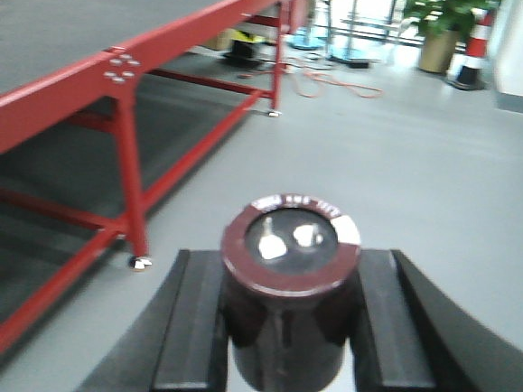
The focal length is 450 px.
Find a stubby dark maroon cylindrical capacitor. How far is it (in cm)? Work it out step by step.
Location: (290, 249)
Edge pixels: (224, 293), (352, 293)
Apparent size = 352 - 224 = 128 px
Real size: about 2.8 cm
Depth = focal length * real size / apparent size = 450 * 2.8 / 128 = 9.8 cm
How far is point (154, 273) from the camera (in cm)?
151.6
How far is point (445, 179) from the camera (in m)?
2.210
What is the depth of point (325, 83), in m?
3.271
